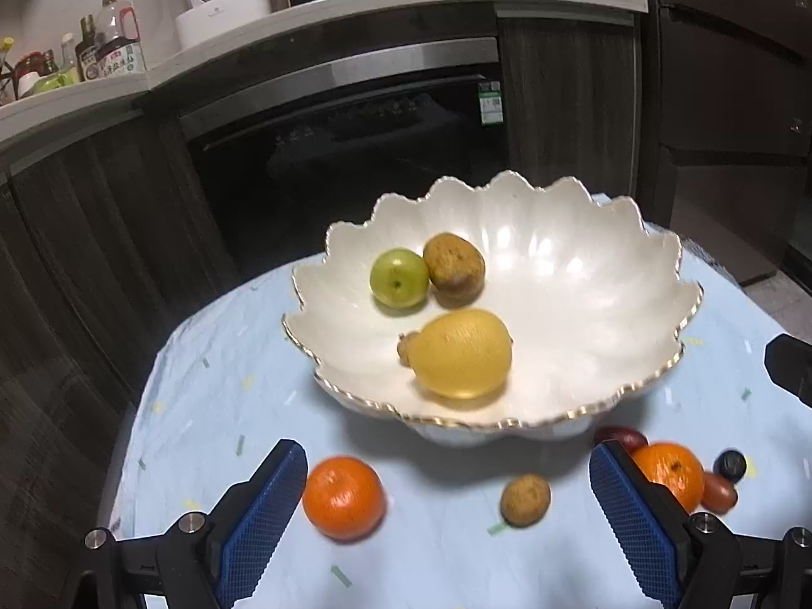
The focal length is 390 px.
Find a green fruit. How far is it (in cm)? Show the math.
Position in the image: (399, 279)
Opposite edges: (399, 248), (399, 312)
Apparent span = 312 − 248 = 64 px
Physical span ≈ 5.1 cm
Depth = focal length × physical span ÷ apparent span = 390 × 5.1 ÷ 64 = 31.1 cm
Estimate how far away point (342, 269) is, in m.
0.309
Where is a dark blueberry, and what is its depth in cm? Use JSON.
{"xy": [731, 466], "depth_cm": 17.1}
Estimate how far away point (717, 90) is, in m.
0.569
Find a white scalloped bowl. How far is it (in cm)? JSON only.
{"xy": [609, 301], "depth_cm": 29.0}
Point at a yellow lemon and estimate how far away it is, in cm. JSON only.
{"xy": [462, 354], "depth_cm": 21.4}
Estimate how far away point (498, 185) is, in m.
0.360
